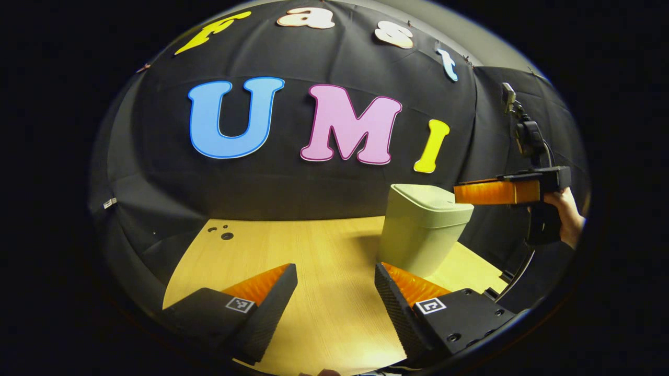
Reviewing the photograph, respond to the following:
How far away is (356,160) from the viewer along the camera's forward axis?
61.6cm

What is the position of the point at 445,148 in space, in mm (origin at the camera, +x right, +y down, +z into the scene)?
(564, -260, 699)

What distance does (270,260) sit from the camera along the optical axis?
1.513ft

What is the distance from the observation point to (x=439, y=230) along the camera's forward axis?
1.080 ft

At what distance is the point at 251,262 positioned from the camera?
434 mm

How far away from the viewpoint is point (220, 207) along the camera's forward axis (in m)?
0.571

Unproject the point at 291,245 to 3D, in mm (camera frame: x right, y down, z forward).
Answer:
(-156, 212, 553)

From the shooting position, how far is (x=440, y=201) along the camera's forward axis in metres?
0.344

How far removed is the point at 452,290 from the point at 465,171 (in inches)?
31.91

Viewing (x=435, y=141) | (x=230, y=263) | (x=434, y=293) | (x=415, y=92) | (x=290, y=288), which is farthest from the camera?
(x=435, y=141)

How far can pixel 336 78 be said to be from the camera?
0.449 metres

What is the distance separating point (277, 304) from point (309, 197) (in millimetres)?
566

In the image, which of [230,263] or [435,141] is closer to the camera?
[230,263]

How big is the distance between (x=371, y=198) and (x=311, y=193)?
0.259 metres

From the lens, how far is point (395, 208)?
0.433m

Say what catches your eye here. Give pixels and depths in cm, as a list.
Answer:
- pale green desktop bin [420,235]: 33.8 cm
- wooden table [313,245]: 56.6 cm

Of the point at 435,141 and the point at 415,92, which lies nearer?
the point at 415,92

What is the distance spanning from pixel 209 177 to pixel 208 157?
0.086 meters
